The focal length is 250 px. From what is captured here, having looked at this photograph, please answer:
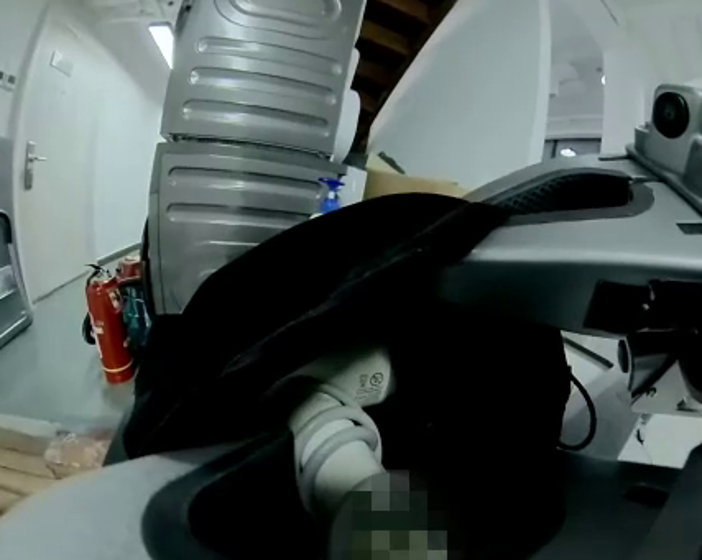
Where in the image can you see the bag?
[249, 322]

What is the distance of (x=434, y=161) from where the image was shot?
1.434m

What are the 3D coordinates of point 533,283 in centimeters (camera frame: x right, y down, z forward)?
(5.0, 0.0, 5.9)

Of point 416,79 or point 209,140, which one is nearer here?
point 209,140

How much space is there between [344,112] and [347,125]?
0.132 feet

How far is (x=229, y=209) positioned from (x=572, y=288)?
0.720 metres

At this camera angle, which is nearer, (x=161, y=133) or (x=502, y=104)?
(x=161, y=133)

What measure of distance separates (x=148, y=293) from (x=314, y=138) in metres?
0.657

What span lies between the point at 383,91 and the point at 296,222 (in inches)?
70.44

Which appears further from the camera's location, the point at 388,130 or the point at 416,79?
the point at 388,130

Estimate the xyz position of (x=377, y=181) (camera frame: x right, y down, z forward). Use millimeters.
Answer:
(92, -350, 850)

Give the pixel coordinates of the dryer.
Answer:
(342, 440)

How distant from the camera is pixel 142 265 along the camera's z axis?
612 mm

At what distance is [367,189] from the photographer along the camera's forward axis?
909 millimetres

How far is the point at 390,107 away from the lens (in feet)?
6.315

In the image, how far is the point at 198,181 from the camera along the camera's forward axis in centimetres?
57.5

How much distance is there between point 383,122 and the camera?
206.5 centimetres

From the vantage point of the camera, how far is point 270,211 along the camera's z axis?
66.9 centimetres

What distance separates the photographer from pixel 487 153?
3.537 ft
